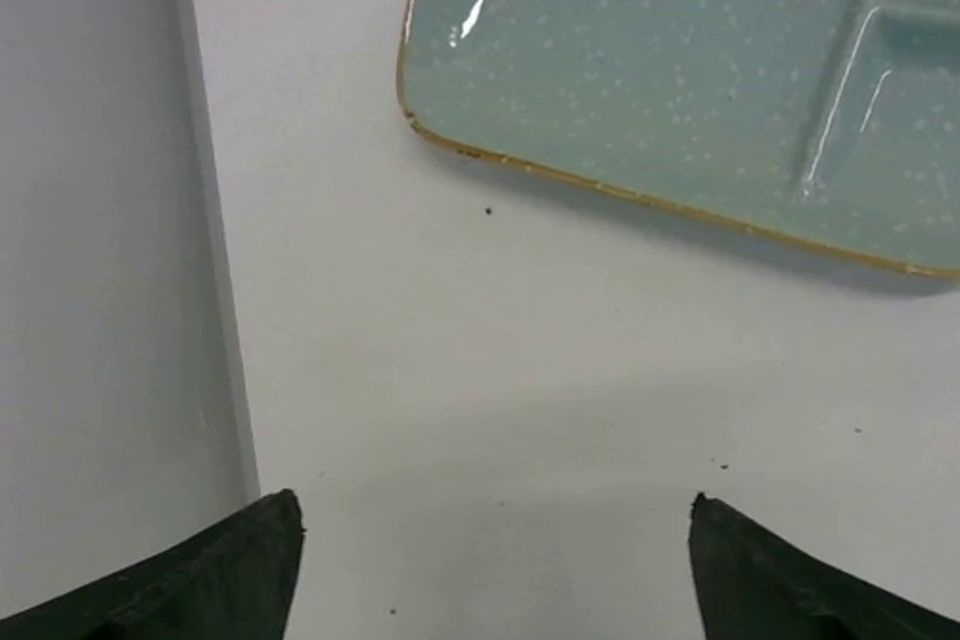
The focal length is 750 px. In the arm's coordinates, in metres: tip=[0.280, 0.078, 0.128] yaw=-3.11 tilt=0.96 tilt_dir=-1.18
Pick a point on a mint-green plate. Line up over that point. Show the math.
Mint-green plate: at (918, 117)
Where the gripper would land: (667, 474)
Gap right in the image ≈ 0.078 m
Gap up in the image ≈ 0.107 m
Image right, in the arm's axes = (cos(yaw), sin(yaw)) = (cos(-3.11), sin(-3.11)) = (-1.000, -0.032)
Image up, in the arm's axes = (-sin(yaw), cos(yaw)) = (0.032, -1.000)
Move = gap right × image right + gap up × image up = 0.078 × (-1.000, -0.032) + 0.107 × (0.032, -1.000) = (-0.075, -0.109) m
Target = tip + move = (0.280, 0.078) + (-0.075, -0.109) = (0.205, -0.031) m
Length of the move = √((-0.075)² + (-0.109)²) = 0.132 m
Lined up already (within 0.02 m)? 0.132 ≥ 0.02, so no
